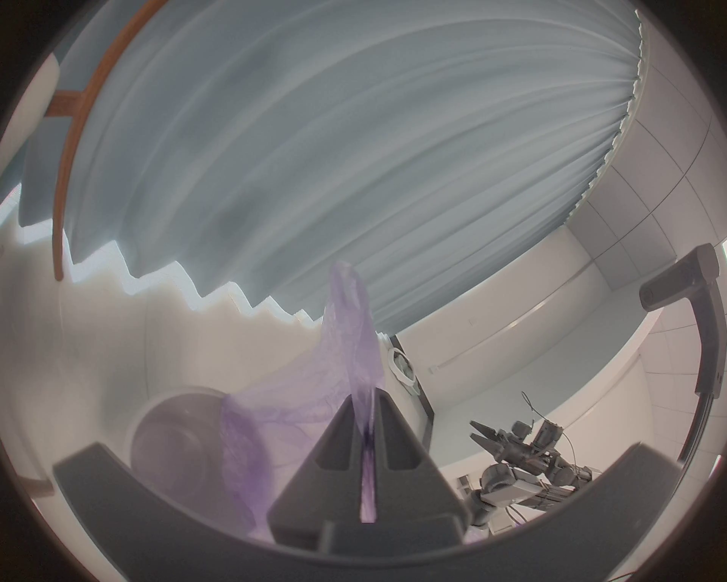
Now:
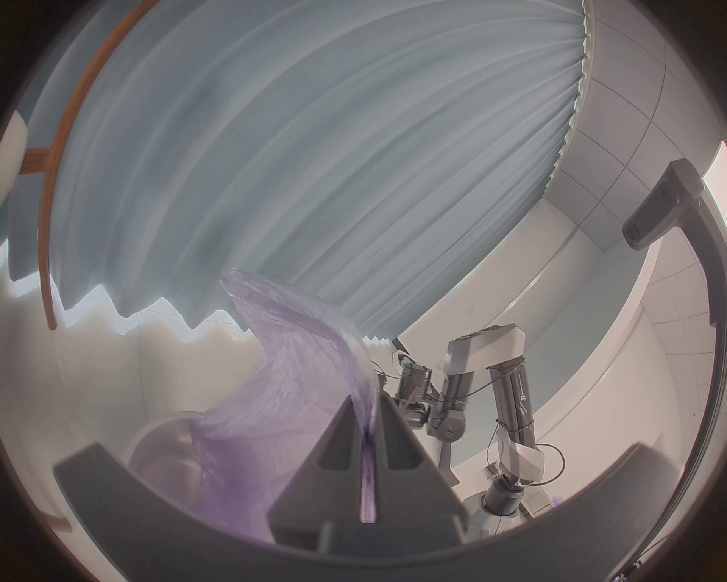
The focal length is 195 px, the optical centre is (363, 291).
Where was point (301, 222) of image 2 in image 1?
[331, 209]
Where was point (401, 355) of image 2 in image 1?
[397, 352]
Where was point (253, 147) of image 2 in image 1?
[298, 127]
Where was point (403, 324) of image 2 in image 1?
[403, 323]
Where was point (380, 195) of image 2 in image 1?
[413, 197]
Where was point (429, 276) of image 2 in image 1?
[440, 281]
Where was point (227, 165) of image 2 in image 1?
[269, 140]
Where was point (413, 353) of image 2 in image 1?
[408, 353]
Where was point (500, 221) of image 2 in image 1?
[518, 240]
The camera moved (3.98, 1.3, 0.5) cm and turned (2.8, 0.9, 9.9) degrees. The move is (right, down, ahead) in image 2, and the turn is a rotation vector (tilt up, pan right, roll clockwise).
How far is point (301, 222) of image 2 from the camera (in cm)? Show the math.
Same point in image 1: (331, 209)
Lens distortion: small
Corrected for the turn = (331, 209) rotated by (-2.8, -0.9, -9.9) degrees = (316, 227)
Parallax in x = 316 − 301 = 15 px
Pixels from centre = 316 − 363 = -47 px
Depth = (focal length × move right − pixels from centre × move ahead) / parallax = (195 × 3.98 − (-47) × 0.5) / 15 = (776.1 − (-23.5)) / 15 = 799.6 / 15 = 53.3 cm
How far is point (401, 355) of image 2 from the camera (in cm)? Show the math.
Same point in image 1: (397, 352)
Lens distortion: small
Corrected for the turn = (397, 352) rotated by (-2.8, -0.9, -9.9) degrees = (405, 356)
Parallax in x = 405 − 401 = 4 px, too small to triangulate
Estimated depth ≈ 193.8 cm
